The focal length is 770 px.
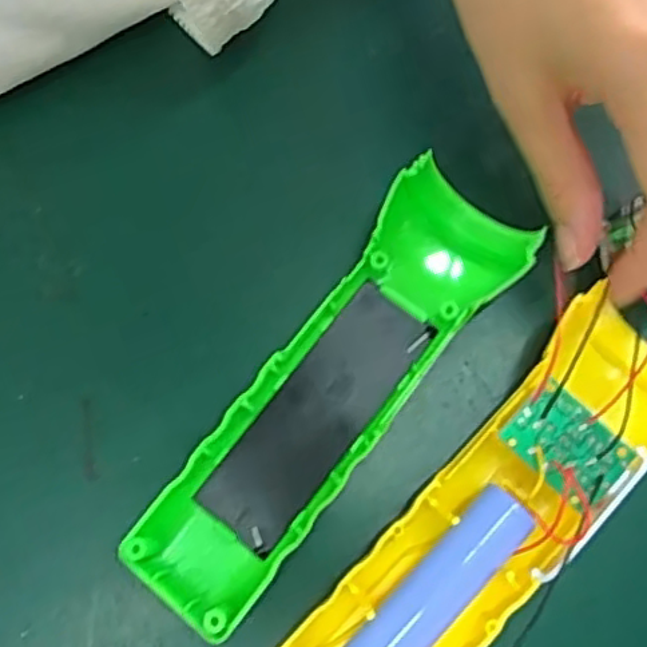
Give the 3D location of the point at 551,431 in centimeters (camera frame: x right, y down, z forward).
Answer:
(7.0, 3.2, 23.7)

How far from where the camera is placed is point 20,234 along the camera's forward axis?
27.3 centimetres

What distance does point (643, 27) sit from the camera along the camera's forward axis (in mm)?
189

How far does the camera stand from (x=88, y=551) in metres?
0.251

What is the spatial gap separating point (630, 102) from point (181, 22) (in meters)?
0.178

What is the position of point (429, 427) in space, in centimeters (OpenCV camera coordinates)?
(3.6, 3.4, 26.5)

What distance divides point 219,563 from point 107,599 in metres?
0.037

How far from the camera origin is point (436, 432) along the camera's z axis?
26.4 centimetres

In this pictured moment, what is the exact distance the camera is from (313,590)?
0.256 m

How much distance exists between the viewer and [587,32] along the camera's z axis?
0.199 metres

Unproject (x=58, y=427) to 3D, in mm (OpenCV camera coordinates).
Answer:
(-88, 33, 260)

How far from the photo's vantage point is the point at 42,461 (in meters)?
0.257

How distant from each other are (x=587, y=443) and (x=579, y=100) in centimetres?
10.3

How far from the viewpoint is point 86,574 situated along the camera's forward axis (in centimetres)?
25.0

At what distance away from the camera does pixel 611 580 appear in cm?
25.6
